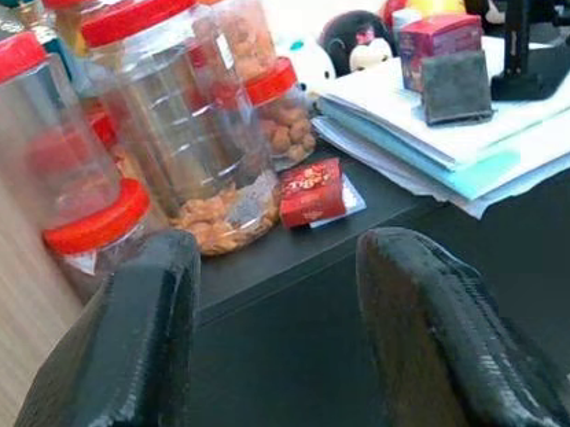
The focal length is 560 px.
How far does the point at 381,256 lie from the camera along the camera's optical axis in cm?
8.9

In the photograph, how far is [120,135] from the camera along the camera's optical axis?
53.2cm

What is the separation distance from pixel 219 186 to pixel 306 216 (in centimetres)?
9.7

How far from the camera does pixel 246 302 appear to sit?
1.674ft

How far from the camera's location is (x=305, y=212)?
0.552 metres

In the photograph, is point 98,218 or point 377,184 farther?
point 377,184

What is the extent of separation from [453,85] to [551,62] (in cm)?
11.4

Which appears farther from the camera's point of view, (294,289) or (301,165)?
(301,165)

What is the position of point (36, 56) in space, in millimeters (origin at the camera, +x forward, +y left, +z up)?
(437, 202, 127)

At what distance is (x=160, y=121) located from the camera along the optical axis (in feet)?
1.713

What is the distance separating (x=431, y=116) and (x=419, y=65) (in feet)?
0.276

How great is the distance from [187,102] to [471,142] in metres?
0.258

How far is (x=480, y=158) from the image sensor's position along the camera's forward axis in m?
0.491

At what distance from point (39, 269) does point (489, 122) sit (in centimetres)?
40.8

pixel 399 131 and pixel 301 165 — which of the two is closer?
pixel 399 131

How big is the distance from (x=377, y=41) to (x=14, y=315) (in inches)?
23.64

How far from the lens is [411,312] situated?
0.250 ft

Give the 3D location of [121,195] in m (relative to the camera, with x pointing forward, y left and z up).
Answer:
(0.503, 0.150, 0.016)

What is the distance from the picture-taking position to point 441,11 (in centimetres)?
78.2

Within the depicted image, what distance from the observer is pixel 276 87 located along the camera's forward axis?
0.649 meters

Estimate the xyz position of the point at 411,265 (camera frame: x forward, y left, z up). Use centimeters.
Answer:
(7.8, -1.7, -0.7)
